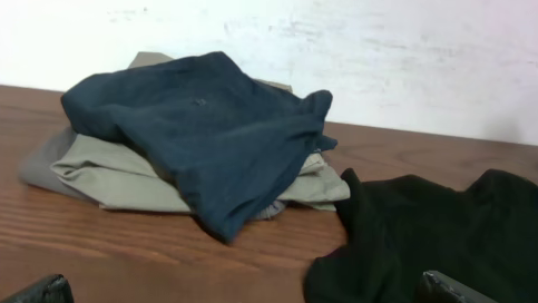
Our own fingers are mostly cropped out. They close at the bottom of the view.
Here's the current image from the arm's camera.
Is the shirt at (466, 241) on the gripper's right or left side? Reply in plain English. In this image, the shirt at (466, 241) sits on the gripper's right.
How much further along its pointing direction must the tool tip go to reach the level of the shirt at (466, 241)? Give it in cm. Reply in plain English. Along where the gripper points, the separation between its tips and the shirt at (466, 241) is 23.4 cm.
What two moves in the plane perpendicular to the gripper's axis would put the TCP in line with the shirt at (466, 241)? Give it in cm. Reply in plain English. The in-plane displacement from the gripper axis to the shirt at (466, 241) amounts to 23.4 cm to the right and 16.7 cm down.
